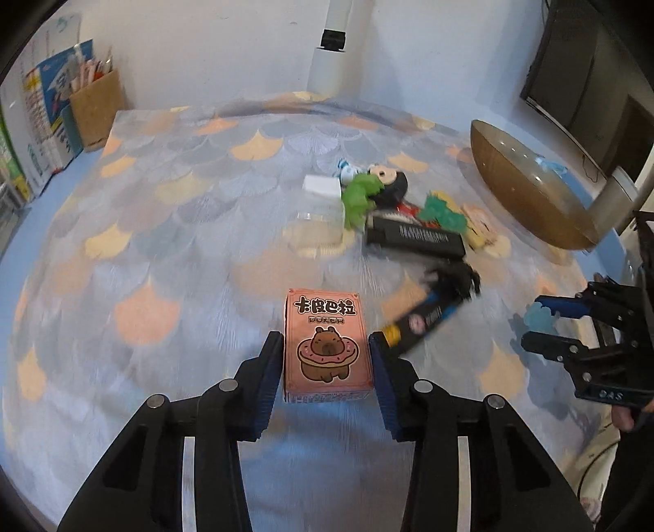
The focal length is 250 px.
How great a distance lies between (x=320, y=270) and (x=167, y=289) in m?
0.108

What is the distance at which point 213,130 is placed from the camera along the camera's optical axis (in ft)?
0.852

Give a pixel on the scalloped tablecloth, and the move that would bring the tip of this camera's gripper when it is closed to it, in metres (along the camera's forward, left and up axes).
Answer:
[163, 246], offset (0.033, 0.122, 0.056)

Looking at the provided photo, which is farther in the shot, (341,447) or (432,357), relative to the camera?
(432,357)

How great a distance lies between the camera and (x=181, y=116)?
0.261 meters

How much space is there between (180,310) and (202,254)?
0.046 meters

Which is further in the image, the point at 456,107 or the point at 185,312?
the point at 456,107

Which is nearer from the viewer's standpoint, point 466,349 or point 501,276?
point 466,349

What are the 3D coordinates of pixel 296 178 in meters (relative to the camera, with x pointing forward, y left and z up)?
(0.228, 0.026, 0.091)

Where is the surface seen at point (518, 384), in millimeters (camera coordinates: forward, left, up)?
(141, -155, -88)

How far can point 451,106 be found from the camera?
14.55 inches

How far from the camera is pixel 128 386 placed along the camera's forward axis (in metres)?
0.104

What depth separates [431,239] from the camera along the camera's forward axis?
0.566ft

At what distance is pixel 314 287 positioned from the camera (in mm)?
166

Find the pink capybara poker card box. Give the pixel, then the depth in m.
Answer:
(327,343), 0.110 m

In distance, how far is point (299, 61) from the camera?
0.293 m

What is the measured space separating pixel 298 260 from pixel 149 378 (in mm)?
128

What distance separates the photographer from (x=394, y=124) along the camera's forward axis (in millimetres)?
319

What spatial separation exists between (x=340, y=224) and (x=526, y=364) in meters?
0.204
